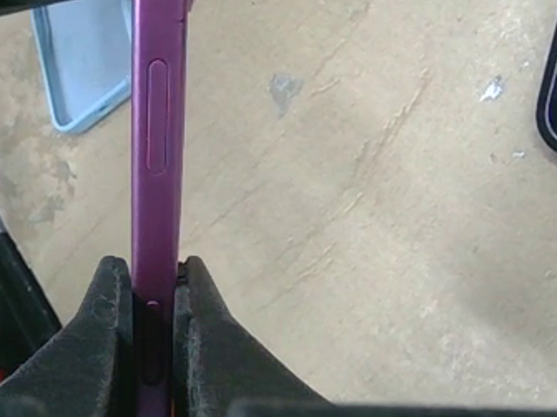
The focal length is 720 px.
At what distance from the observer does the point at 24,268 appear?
1.344 feet

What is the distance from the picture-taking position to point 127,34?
14.00 inches

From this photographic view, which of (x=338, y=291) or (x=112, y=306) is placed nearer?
(x=112, y=306)

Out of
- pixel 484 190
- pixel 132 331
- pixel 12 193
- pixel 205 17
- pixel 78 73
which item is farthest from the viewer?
pixel 12 193

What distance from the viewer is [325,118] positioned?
285mm

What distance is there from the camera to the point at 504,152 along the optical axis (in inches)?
9.53

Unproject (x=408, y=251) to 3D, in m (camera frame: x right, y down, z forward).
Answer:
(0.043, 0.015, 0.261)

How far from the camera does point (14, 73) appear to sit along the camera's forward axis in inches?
16.89

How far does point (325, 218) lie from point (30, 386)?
20.9 centimetres

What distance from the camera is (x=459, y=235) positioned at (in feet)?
0.820

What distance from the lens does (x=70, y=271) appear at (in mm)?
381

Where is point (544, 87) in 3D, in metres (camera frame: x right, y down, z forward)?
(0.076, -0.036, 0.224)

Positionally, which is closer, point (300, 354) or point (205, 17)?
point (300, 354)

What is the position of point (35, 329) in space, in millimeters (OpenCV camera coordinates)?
(-136, 68, 390)

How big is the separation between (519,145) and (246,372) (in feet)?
0.575

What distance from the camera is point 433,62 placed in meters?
0.259

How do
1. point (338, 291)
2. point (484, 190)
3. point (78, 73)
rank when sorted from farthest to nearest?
point (78, 73)
point (338, 291)
point (484, 190)

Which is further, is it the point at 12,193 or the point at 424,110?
the point at 12,193

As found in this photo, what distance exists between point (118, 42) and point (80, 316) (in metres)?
0.280

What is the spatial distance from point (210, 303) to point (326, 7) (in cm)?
19.8

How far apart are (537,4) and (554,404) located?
12.2cm

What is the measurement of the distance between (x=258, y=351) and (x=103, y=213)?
0.930 feet

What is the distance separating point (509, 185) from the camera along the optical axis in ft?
0.789
